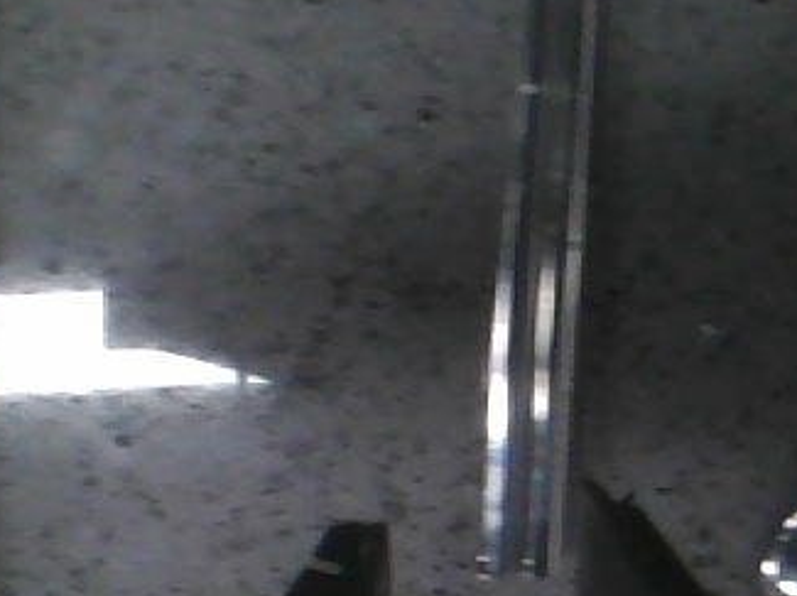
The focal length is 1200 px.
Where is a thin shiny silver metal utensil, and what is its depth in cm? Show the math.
Position in the image: (528, 366)
Edges: (518, 144), (586, 149)
Size in pixels = √((586 − 518)² + (149 − 144)²) = 68 px
Physical size ≈ 1.1 cm
Distance from the camera = focal length × physical size / size in pixels = 1200 × 1.1 / 68 = 19.4 cm
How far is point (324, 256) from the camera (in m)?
0.193
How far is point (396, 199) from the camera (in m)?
0.192
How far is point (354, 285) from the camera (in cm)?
19.4
